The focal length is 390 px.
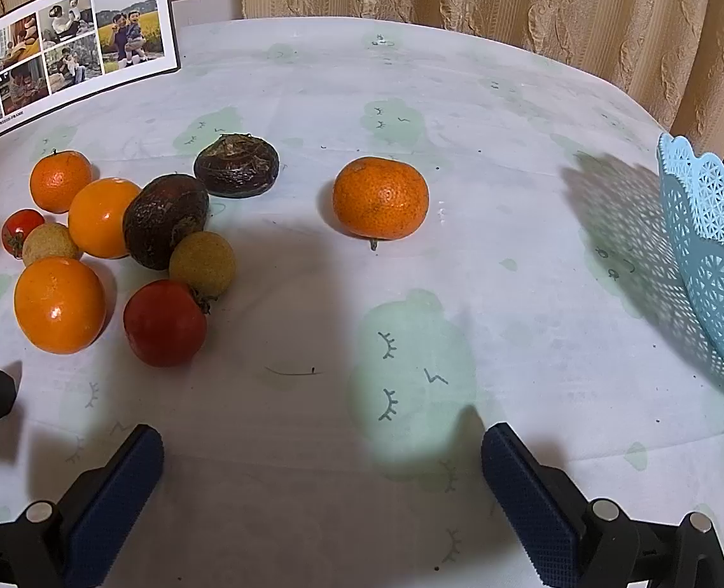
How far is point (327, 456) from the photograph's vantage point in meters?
0.110

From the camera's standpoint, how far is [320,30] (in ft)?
1.248

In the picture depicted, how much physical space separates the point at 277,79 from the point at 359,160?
205mm

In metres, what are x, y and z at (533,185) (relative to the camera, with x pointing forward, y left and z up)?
(0.213, -0.104, 0.066)

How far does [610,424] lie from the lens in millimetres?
120

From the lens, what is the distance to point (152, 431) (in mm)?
94

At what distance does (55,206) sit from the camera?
0.550 feet

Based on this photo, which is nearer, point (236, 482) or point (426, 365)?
point (236, 482)

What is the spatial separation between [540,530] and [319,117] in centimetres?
25.6

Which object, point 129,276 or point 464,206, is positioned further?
point 464,206

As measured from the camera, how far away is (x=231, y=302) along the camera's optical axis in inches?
5.63

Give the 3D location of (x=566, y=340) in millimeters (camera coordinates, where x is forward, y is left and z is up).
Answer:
(143, -84, -17)

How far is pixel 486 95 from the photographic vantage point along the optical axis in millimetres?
304

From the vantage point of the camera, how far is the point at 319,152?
0.705 ft

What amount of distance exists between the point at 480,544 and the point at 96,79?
479 mm

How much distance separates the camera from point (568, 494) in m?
0.070

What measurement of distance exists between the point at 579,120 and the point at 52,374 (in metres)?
0.429

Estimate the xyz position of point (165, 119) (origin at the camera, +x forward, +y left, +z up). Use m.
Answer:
(0.247, 0.144, 0.135)

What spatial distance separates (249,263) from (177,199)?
4.1 centimetres

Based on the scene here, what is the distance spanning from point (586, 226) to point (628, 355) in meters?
0.084

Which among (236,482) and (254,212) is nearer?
(236,482)

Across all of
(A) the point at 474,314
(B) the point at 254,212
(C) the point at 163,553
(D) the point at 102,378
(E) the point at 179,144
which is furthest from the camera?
(E) the point at 179,144

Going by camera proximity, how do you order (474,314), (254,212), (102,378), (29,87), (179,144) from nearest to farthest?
(102,378) → (474,314) → (254,212) → (179,144) → (29,87)
